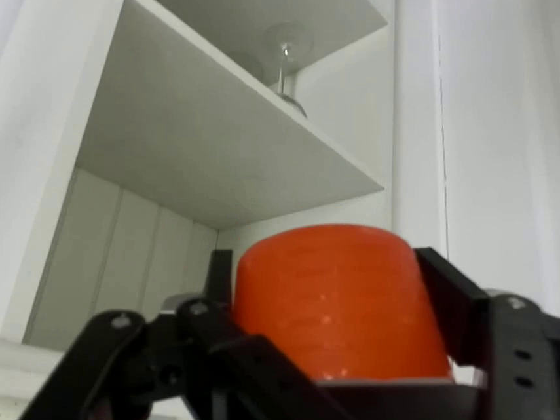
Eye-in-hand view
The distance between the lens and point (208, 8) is 65.3 cm.
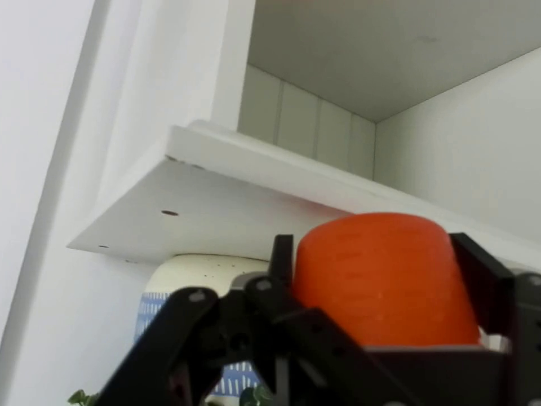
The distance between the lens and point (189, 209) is 19.2 cm.
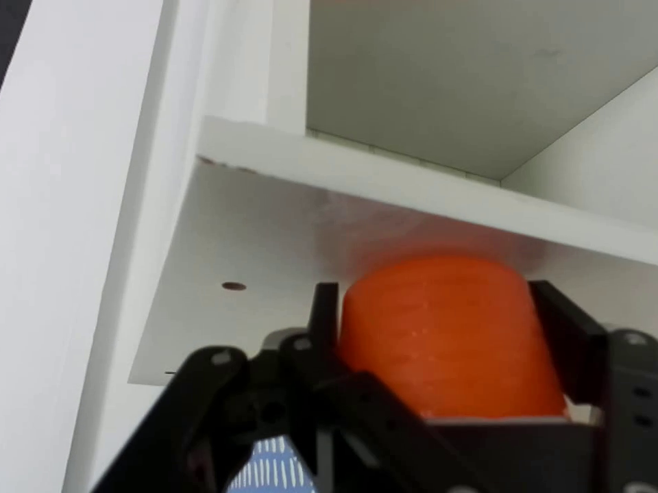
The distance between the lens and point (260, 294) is 18.2 cm.
